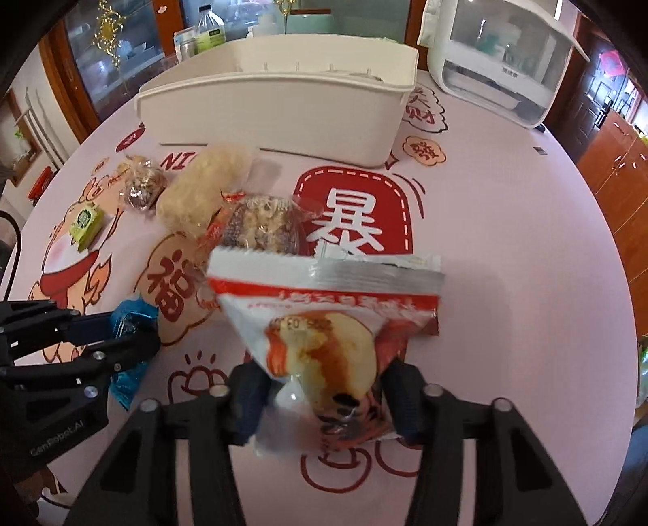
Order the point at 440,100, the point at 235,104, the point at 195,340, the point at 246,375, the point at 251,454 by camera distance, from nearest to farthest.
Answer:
the point at 246,375 < the point at 251,454 < the point at 195,340 < the point at 235,104 < the point at 440,100

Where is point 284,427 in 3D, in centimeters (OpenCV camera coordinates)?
(-1.6, 5.9, 8.5)

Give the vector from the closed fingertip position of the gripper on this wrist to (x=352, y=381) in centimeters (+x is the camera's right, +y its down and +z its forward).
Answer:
(0.8, -0.2, -5.1)

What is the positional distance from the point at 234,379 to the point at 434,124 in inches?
13.73

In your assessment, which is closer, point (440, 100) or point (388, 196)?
point (388, 196)

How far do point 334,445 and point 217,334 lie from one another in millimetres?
96

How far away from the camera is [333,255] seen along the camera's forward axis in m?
0.16

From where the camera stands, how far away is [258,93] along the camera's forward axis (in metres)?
0.15

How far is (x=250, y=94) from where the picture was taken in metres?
0.15

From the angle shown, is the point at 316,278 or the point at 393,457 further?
the point at 393,457

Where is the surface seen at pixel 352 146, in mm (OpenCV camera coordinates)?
(23, -110, 185)

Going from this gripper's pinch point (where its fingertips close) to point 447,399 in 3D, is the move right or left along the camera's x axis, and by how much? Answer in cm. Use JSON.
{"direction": "right", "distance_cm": 4.0}

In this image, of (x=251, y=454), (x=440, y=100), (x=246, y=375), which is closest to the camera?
(x=246, y=375)

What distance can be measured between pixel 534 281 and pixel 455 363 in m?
0.12

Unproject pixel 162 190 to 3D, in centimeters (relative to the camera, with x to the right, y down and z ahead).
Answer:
(-15.3, -8.3, 18.5)

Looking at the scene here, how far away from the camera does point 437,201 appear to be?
0.632ft

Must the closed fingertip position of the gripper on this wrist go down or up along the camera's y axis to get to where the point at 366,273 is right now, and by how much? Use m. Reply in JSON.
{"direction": "up", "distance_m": 0.038}

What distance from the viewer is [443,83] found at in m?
0.30

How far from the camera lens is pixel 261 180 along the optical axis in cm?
19.9

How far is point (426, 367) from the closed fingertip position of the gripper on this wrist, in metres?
0.06

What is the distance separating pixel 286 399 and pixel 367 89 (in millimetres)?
183

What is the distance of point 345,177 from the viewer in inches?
7.92

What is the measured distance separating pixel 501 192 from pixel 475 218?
0.07m

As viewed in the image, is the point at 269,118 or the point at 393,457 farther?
the point at 269,118

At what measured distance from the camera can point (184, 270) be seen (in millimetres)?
161

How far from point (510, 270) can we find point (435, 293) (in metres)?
0.13

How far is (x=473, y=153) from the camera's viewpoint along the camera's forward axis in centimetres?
23.4
